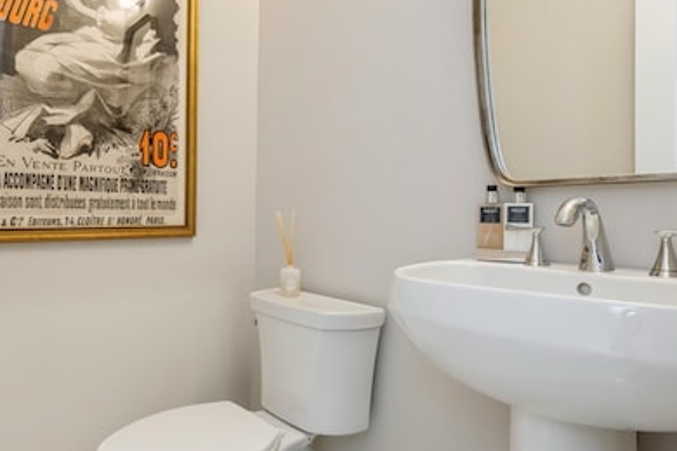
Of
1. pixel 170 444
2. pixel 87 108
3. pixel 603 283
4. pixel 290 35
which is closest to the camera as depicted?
pixel 603 283

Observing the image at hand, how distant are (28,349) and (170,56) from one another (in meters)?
1.01

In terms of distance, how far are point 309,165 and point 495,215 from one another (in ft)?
2.19

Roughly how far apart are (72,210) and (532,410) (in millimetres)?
1256

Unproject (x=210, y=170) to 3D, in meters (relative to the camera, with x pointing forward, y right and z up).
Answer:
(1.77, -0.46, 0.19)

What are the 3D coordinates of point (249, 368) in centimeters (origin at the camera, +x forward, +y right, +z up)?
(191, -34, -53)

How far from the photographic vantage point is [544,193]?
1.22 m

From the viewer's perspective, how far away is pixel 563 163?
1187 mm

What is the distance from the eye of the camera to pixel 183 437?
48.0 inches

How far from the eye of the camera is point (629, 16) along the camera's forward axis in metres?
1.12

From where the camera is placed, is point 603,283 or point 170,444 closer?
point 603,283

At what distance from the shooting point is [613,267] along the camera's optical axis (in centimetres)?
109

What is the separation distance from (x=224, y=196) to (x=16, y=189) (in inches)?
27.5

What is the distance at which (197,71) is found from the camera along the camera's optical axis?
1.70 meters

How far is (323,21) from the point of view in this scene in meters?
1.65

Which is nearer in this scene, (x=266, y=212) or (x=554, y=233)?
(x=554, y=233)

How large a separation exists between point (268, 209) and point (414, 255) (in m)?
0.64

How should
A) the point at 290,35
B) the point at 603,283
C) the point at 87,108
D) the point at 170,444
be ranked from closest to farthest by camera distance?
the point at 603,283, the point at 170,444, the point at 87,108, the point at 290,35

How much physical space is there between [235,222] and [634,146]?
3.98ft

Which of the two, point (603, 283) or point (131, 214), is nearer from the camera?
point (603, 283)

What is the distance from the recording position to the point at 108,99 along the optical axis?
1477mm

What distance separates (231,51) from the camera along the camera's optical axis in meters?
1.81

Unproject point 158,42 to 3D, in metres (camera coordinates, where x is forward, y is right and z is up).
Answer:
(1.59, -0.58, 0.59)
